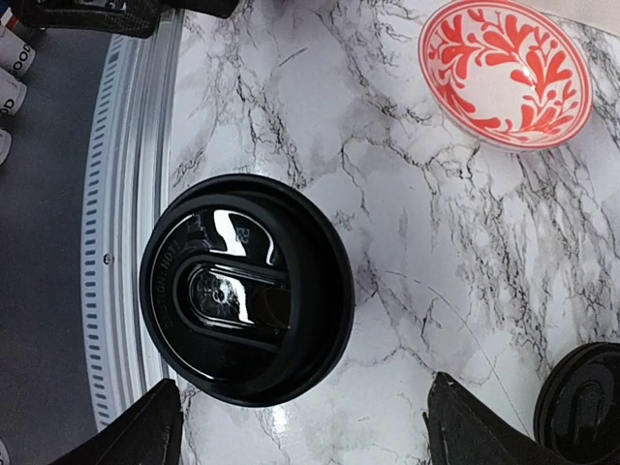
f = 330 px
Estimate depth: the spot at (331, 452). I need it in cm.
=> approx. 20.4 cm
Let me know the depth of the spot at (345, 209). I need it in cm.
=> approx. 22.8 cm
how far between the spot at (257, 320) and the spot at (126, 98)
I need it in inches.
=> approx. 12.8 in
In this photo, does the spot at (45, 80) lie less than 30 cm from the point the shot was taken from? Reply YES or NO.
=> NO
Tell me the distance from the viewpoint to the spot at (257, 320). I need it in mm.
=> approx. 105 mm
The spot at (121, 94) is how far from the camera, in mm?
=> approx. 319 mm
